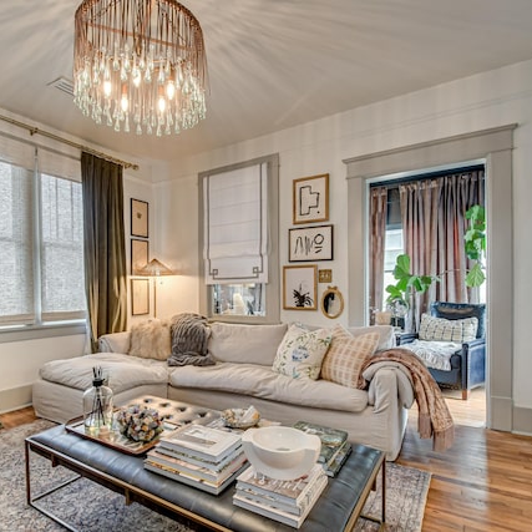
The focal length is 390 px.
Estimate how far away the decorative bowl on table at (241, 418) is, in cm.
200.2
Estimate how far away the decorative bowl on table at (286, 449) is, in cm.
128.5
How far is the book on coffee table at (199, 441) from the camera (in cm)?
160.4
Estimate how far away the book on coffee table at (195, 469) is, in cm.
150.9
